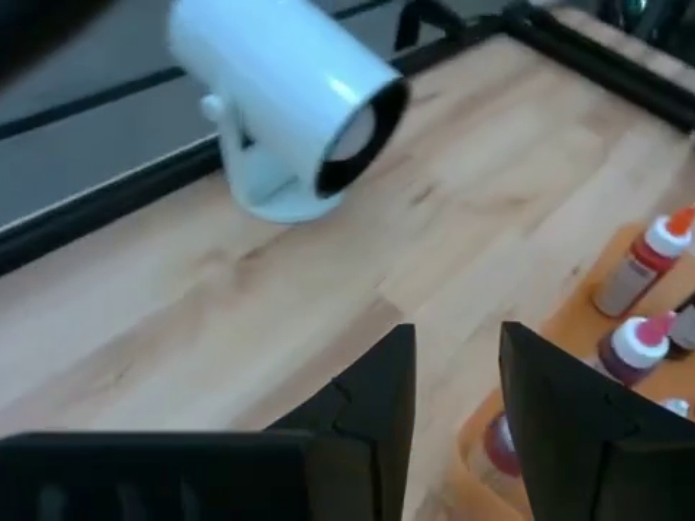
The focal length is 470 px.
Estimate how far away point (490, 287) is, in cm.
40.3
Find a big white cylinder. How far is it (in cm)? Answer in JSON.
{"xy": [317, 93], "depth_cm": 29.6}
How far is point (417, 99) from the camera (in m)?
0.556
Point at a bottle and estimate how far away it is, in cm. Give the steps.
Position in the image: (655, 251)
Edges: (633, 242), (664, 274)
Apparent size = sqrt((664 - 633)^2 + (274 - 242)^2) = 45 px
Actual size ≈ 3.3 cm
Distance = focal length * actual size / apparent size = 470 * 3.3 / 45 = 34.5 cm
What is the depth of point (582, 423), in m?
0.064
